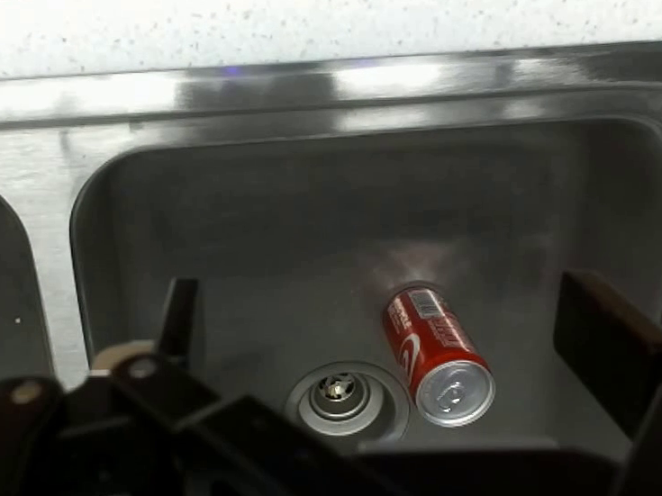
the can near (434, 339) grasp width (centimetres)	5.2
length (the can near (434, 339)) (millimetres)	114
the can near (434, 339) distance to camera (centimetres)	46.6
